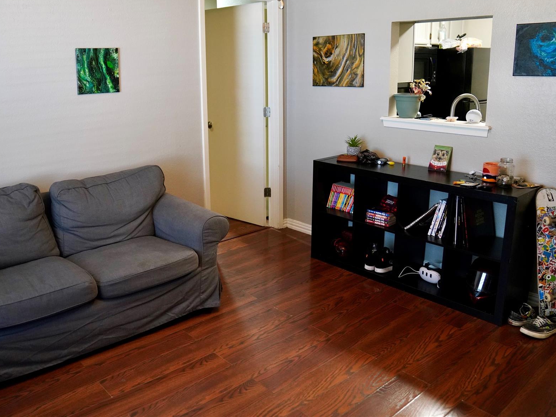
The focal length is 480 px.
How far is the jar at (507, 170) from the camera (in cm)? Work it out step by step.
Edge pixels: (506, 157), (504, 186)
Actual size ~ 17.4 cm
Size in the image = sqrt((506 - 504)**2 + (186 - 157)**2) = 29 px
Distance from the camera = focal length * actual size / size in the image = 480 * 17.4 / 29 = 288.0 cm
